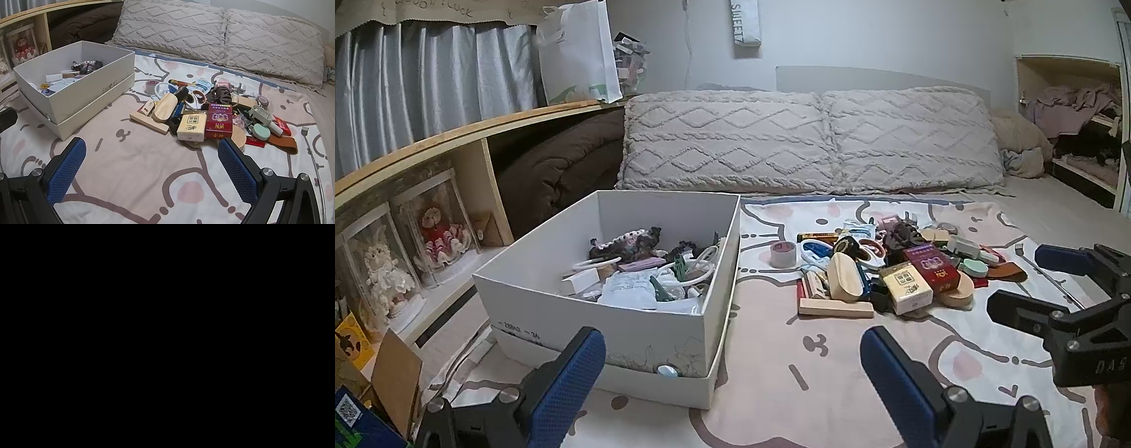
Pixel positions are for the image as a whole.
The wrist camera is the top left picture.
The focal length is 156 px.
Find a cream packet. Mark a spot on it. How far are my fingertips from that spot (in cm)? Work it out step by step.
Where the fingertips would meet: at (153, 137), depth ≈ 12.9 cm
Cream packet: at (191, 127), depth ≈ 29.5 cm
Forward = object depth - fingertip depth = 29.5 - 12.9 = 16.6 cm
Right of the fingertips ≈ 7.5 cm
Down from the fingertips ≈ 2.9 cm
Total distance = √(forward² + right² + down²) = √(16.6² + 7.5² + 2.9²) = 18.4 cm
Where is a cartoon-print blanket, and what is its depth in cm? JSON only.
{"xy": [141, 193], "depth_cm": 21.2}
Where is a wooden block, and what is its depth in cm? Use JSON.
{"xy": [150, 122], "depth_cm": 34.8}
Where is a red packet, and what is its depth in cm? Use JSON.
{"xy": [218, 123], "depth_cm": 29.2}
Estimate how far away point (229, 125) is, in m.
0.28
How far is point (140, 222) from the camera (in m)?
0.17
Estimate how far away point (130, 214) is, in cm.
17.7
